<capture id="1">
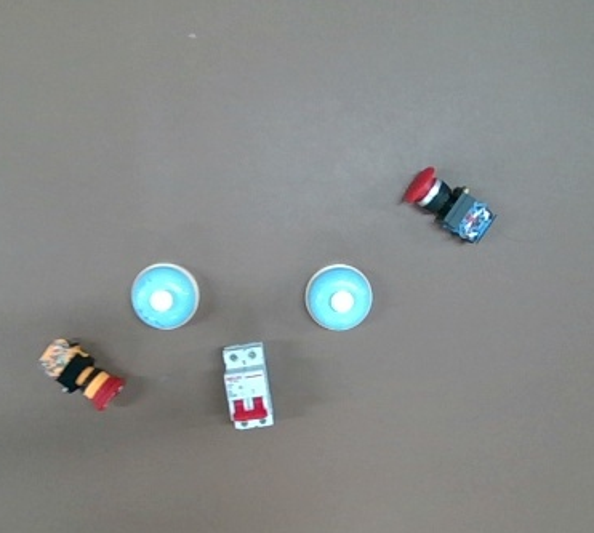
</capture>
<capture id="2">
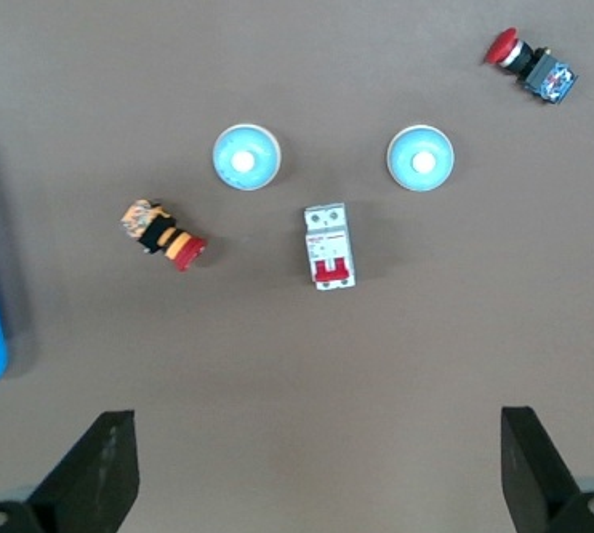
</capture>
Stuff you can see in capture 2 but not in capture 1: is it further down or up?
Down
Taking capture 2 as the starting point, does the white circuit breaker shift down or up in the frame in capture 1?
Down
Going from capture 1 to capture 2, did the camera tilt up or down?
Down
